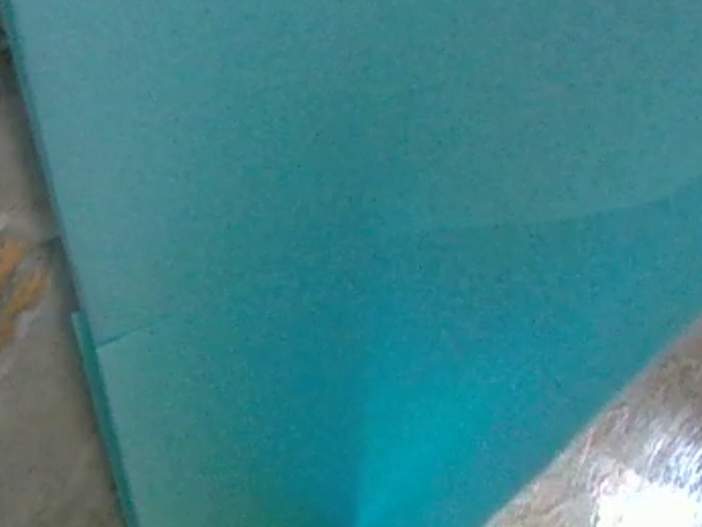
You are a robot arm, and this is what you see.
Question: Let me know the depth of the spot at pixel (589, 332).
Answer: 110 millimetres.

Question: Taking depth into account, what's the distance between the spot at pixel (589, 332) and the spot at pixel (639, 141)?
Answer: 27 millimetres.

Question: How far would I have to move to get from the spot at pixel (210, 161) to the spot at pixel (534, 436) in a straight line?
Answer: 62 millimetres.

